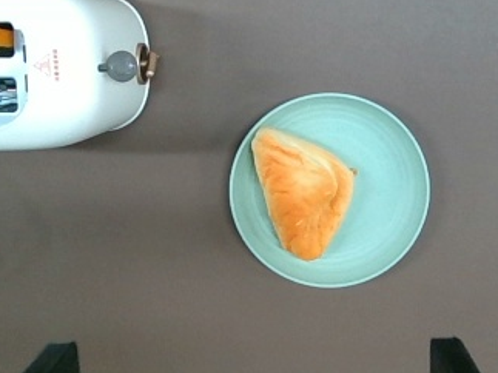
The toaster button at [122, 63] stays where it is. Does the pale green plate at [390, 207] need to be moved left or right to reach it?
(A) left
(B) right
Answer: A
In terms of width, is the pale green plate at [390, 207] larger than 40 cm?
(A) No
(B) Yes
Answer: A
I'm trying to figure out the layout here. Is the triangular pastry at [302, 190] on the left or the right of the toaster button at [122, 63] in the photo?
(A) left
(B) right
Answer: B
